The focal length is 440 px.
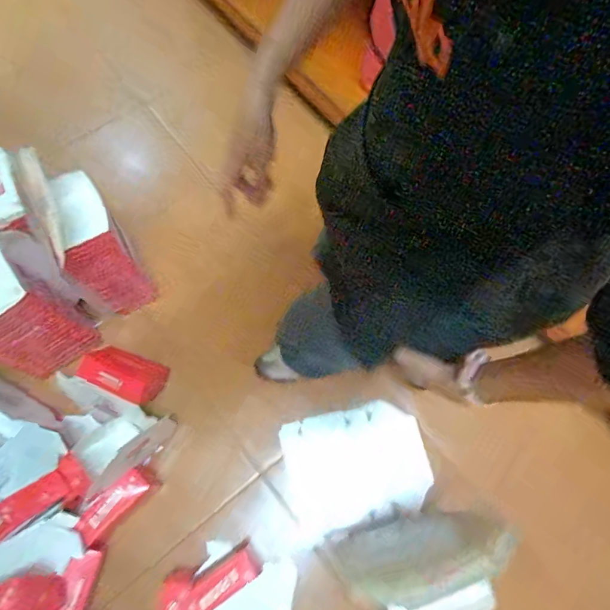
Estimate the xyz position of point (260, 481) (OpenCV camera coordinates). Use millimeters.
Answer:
(-115, 454, 1129)

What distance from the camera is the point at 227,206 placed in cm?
122.6

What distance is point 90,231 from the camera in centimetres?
93.5

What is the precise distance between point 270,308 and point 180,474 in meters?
0.489

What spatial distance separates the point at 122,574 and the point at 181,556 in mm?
131

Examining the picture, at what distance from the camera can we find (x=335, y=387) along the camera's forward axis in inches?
47.46

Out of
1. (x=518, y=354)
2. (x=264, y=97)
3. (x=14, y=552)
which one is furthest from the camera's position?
(x=264, y=97)

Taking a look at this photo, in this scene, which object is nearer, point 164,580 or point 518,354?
point 518,354

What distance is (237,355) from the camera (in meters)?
1.197

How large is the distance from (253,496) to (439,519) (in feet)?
1.502

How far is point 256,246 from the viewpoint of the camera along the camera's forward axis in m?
1.250

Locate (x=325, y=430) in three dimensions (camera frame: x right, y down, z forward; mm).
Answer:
(54, 336, 1176)

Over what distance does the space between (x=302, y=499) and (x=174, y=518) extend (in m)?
0.318

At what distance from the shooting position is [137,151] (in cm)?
107.1

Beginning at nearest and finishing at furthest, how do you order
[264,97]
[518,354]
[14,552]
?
[518,354] < [14,552] < [264,97]

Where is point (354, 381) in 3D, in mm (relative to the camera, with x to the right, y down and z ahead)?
(137, 210, 1205)

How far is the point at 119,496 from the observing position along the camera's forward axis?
3.255ft

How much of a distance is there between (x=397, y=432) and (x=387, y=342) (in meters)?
0.719

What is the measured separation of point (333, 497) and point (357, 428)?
0.595ft

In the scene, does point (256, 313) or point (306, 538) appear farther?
point (256, 313)

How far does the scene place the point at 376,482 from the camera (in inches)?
44.44

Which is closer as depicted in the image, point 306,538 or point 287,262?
point 306,538

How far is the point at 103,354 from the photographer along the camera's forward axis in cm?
113.3
